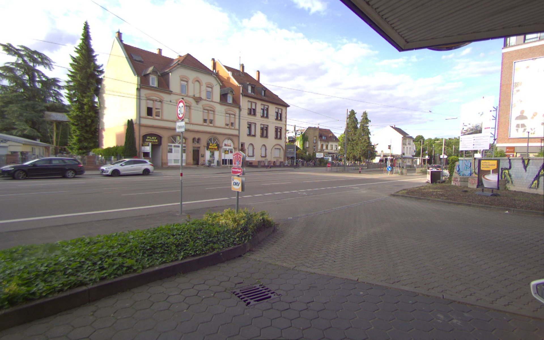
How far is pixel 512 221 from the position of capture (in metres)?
7.19

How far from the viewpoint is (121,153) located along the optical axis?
3164 centimetres

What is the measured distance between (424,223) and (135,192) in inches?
448

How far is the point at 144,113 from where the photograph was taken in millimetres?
33145

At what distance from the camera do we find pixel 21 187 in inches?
522

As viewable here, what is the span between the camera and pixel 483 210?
885 centimetres

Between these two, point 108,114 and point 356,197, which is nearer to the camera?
point 356,197

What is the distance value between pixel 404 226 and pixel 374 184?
13.3m

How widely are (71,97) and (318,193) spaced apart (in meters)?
39.9

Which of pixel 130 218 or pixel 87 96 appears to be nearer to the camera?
pixel 130 218

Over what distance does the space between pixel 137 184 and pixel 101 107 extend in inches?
1195

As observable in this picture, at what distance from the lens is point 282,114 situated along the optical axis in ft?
174

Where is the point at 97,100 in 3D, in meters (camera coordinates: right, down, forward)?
(-25.35, -9.91, 39.96)

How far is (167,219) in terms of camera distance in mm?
7484

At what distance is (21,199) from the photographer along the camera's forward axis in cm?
1011

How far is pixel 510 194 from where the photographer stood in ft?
39.2

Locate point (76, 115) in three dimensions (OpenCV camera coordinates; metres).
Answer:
(-27.38, -7.52, 38.57)

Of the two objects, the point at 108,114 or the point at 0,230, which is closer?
the point at 0,230

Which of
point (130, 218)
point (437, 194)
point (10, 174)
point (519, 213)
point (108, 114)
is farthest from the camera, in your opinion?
point (108, 114)

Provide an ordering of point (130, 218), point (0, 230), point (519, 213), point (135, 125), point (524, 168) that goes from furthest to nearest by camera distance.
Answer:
point (135, 125), point (524, 168), point (519, 213), point (130, 218), point (0, 230)

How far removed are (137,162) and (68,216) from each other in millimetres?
18755

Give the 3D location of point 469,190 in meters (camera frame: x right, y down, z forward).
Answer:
(9.02, 0.83, 12.84)

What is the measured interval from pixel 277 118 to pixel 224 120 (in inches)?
498
